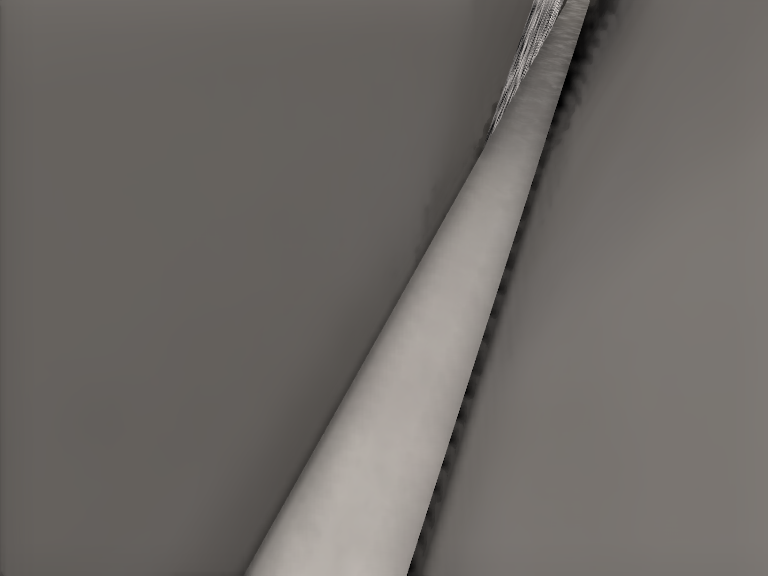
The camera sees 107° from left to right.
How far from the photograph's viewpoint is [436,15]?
0.132 m

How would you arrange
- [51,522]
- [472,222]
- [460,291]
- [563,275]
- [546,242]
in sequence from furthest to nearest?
[472,222], [460,291], [546,242], [563,275], [51,522]

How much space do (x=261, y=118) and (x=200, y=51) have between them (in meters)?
0.018

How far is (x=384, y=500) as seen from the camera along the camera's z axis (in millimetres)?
245

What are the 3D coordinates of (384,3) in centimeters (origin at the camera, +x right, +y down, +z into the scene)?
(0.0, -9.2, 9.3)

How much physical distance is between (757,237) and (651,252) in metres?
0.041

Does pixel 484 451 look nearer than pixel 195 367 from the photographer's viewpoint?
No

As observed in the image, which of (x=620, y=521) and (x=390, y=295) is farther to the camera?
(x=390, y=295)

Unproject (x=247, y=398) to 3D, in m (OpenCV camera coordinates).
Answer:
(-0.054, 0.044, 0.114)

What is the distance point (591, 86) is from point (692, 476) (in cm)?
53.2

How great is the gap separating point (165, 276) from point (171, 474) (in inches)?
2.75

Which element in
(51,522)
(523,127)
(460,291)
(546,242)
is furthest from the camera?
(523,127)

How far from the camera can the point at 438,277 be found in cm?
39.0

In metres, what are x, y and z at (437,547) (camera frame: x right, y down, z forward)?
(0.039, 0.190, 0.210)

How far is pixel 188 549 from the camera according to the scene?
11.9 cm

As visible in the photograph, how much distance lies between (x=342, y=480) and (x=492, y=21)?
404 mm

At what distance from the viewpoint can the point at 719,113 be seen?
0.108 metres

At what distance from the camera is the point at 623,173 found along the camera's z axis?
0.171m

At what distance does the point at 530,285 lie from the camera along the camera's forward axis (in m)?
0.270

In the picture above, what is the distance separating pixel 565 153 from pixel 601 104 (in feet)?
0.278

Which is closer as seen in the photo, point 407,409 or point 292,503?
point 292,503

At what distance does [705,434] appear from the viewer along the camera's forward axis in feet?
0.214

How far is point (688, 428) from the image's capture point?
2.73 inches
